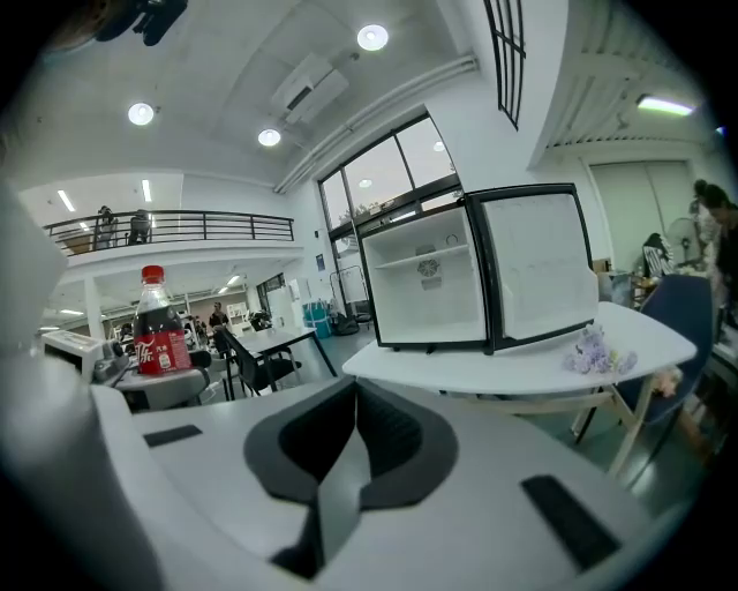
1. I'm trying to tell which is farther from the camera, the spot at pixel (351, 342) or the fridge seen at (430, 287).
It would be the spot at pixel (351, 342).
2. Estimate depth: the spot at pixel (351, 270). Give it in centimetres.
455.5 cm.
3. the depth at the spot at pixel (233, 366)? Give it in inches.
Close to 60.3 in.
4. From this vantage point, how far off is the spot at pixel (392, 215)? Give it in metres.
It's roughly 3.770 m from the lens.
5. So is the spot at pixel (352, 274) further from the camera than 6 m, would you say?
nope
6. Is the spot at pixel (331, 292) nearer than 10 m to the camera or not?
yep
